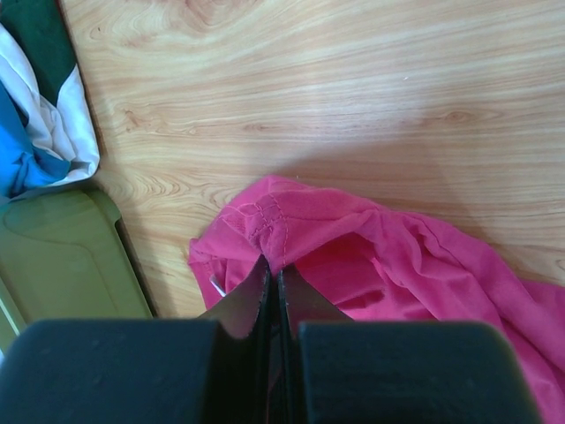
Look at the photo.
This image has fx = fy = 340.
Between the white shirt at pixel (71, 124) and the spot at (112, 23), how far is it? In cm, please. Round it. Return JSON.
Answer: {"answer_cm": 14}
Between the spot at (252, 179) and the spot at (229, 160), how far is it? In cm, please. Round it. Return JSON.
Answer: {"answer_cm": 3}
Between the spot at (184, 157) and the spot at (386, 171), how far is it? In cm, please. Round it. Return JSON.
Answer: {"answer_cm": 21}
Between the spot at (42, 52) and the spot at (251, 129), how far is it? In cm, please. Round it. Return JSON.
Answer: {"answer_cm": 28}
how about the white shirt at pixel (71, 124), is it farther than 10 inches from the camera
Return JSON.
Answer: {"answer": true}
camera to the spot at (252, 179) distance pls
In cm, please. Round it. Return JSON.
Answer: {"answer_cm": 31}
